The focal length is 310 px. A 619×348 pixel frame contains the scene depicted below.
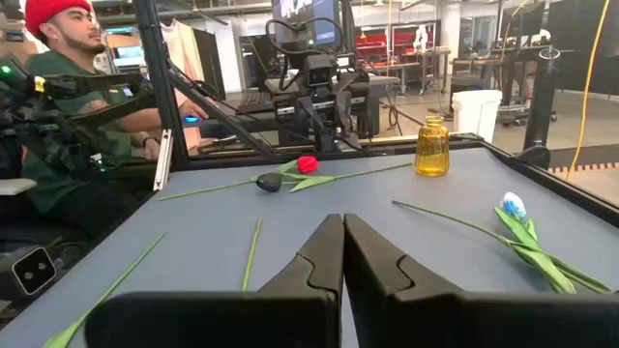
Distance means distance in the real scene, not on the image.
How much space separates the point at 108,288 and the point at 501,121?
4661mm

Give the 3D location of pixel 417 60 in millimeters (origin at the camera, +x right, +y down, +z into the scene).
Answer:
(1567, -1739, 4716)

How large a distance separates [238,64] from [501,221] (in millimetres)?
4378

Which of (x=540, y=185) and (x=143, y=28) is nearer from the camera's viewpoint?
(x=540, y=185)

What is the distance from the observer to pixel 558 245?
14.87 inches

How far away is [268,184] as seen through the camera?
0.588 meters

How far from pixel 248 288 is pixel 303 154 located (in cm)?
45.2

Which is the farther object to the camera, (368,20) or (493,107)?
(368,20)

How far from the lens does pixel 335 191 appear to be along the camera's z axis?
577 mm

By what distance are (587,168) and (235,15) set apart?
13.801ft

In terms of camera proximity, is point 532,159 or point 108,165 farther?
point 108,165

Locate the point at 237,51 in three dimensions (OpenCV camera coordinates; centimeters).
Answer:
(-104.5, -168.9, 425.8)

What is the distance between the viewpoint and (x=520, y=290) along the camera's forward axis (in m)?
0.312

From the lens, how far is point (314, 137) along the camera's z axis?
0.792m

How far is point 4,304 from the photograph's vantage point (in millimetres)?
342

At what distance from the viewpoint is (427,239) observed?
41.1 centimetres

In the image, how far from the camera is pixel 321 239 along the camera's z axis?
0.273 feet
